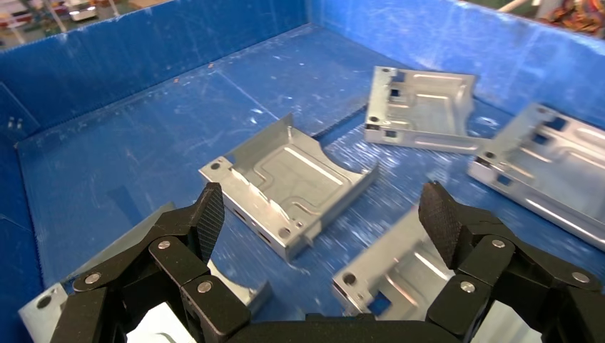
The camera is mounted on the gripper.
Find which of the spot at pixel column 257, row 163 and the spot at pixel column 205, row 69 lies farther from the camera. Reply in plain English.
I'd go with the spot at pixel column 205, row 69.
How far are the spot at pixel column 154, row 136 and the spot at pixel column 201, row 143 from each other? A rough figure will do. Reply in plain English.
About 6 cm, straight-line.
Camera-to-spot at pixel column 201, row 143 range? A rough figure will do. Reply in plain English.
About 34 cm from the camera.
Which one's nearer, the spot at pixel column 154, row 136 or the spot at pixel column 238, row 28? Reply in plain English.
The spot at pixel column 154, row 136 is closer.
camera distance: the spot at pixel column 46, row 209 less than the spot at pixel column 460, row 50? True or false?
True.
need distance the spot at pixel column 460, row 50 to the spot at pixel column 46, row 209
A rough figure will do. Reply in plain English.
Roughly 46 cm in a straight line.
